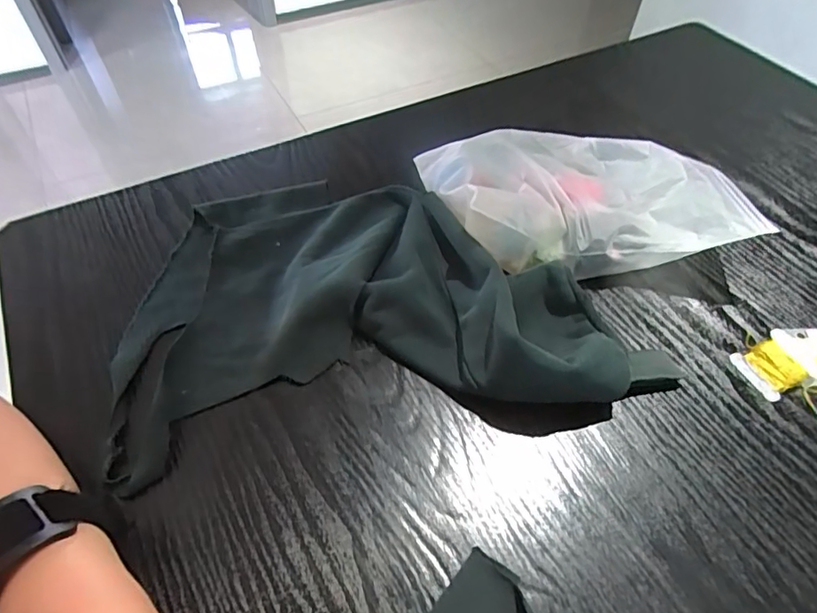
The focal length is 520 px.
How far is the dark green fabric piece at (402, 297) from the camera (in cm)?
35.9
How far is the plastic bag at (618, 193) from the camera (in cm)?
40.8
